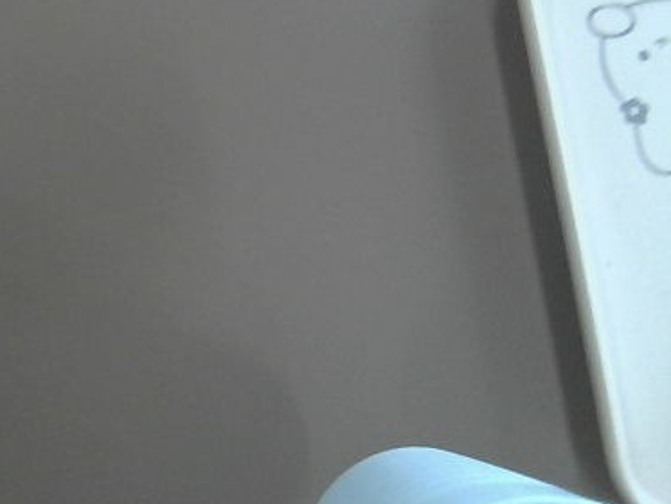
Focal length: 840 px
Query: closest to cam between the spot at <376, 485> and the spot at <646, 281>?
Result: the spot at <376, 485>
Query: closest to cam between the spot at <581, 193> and the spot at <40, 112>?
Result: the spot at <40, 112>
Query: closest to cam between the spot at <98, 256> and the spot at <612, 2>?
Result: the spot at <98, 256>
Query: please estimate depth for the spot at <393, 245>
Result: The spot at <393, 245> sits about 28.0cm away.
